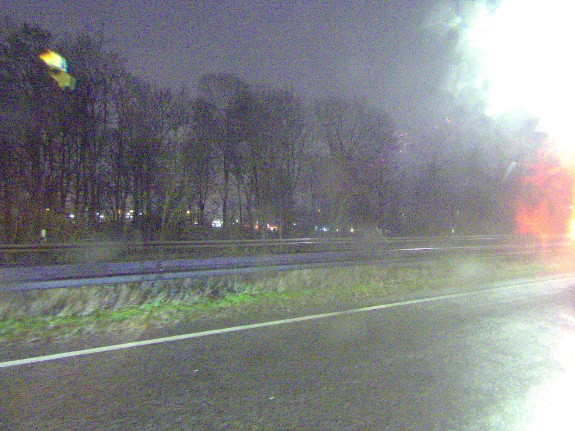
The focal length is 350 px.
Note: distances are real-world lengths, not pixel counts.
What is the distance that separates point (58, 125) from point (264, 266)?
924 inches

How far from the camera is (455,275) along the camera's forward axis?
28.3ft

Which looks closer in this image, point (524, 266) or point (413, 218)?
point (524, 266)

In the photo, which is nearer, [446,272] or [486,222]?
[446,272]

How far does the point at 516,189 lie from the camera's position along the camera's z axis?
113 feet

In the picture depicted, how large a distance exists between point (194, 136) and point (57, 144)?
14712mm

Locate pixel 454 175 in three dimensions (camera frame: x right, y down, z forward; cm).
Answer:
(2619, -598, 5506)

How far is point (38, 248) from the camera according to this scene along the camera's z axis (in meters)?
13.2

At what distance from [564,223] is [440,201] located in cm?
5771

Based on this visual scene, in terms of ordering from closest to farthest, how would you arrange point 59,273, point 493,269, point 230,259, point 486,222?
point 59,273 < point 230,259 < point 493,269 < point 486,222

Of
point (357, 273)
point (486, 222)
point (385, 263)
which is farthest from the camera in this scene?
point (486, 222)

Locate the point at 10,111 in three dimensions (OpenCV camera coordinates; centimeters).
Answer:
(-1635, -592, 2130)

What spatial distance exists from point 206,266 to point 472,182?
5415 cm

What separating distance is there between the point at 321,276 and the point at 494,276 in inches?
187

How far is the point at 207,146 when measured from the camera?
22415 millimetres

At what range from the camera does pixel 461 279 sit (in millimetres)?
8182

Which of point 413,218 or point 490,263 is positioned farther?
point 413,218

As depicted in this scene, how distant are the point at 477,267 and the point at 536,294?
2843 mm

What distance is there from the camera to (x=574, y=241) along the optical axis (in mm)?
7864

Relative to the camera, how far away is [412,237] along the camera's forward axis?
22961 mm

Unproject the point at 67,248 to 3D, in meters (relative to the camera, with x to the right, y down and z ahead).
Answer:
(-8.29, 1.18, 13.52)

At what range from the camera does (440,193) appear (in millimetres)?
62017

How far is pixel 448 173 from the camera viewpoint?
55678mm
